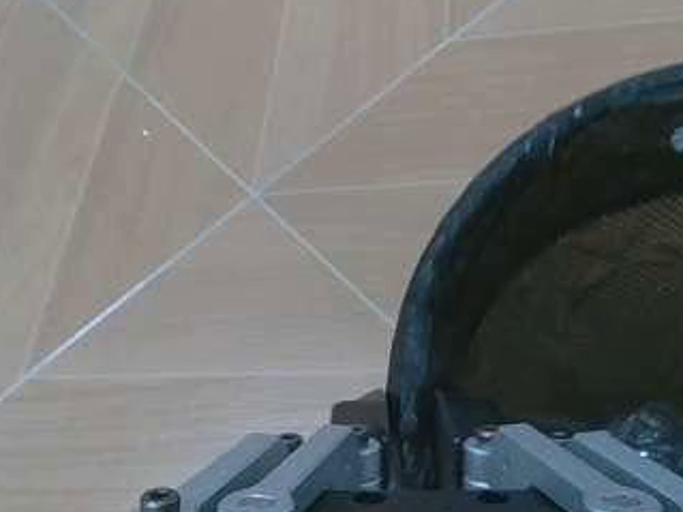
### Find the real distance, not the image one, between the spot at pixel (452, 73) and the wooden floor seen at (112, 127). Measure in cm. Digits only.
29.8

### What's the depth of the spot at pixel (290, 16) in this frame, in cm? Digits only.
75.9

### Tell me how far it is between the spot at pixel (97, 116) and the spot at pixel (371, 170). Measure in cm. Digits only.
26.8

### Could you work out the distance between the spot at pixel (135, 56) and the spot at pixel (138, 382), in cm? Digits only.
33.6

